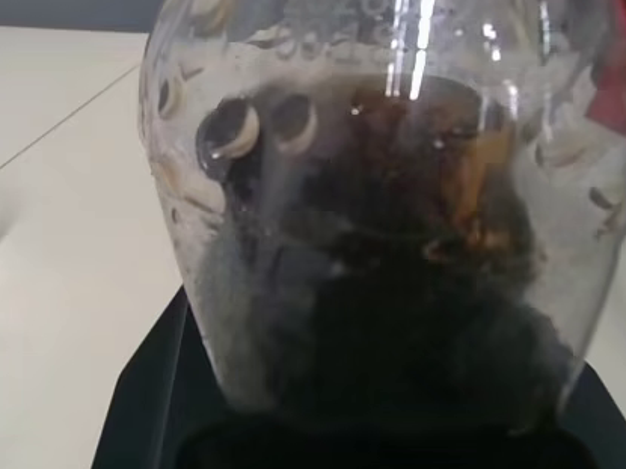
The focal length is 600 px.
**Question:** Which is the far one, pixel (9, 226) or pixel (204, 367)?
**Answer:** pixel (9, 226)

**Question:** Can you tell how far pixel (53, 127) is from the camera in cm?
**Answer:** roughly 40.8 cm

**Question:** Estimate the camera's range to pixel (12, 172). [cm]
**Answer:** roughly 34.8 cm

**Question:** So how far is pixel (53, 127) from pixel (9, 226) in cm?
**Answer:** roughly 13.3 cm

**Question:** Report the point-to-point distance between pixel (12, 172) and pixel (11, 154). [cm]
**Answer:** roughly 2.8 cm

**Question:** So which is further, pixel (555, 433) or pixel (11, 154)?
**Answer:** pixel (11, 154)

**Question:** How far into the scene is pixel (570, 453), counting from the camera in cm?
**Answer:** roughly 6.4 cm

